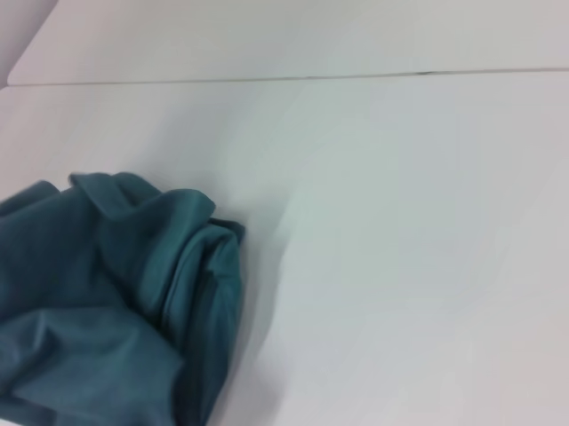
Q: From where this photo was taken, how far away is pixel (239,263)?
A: The camera is 41.9 cm from pixel (239,263).
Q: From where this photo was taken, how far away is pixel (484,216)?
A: The camera is 35.3 cm from pixel (484,216).
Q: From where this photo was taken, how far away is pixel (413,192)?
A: The camera is 38.8 cm from pixel (413,192).
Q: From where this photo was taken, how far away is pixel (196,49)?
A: The camera is 62.8 cm from pixel (196,49).
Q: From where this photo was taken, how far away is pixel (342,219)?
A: The camera is 40.6 cm from pixel (342,219).
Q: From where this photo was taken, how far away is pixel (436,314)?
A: The camera is 33.6 cm from pixel (436,314).
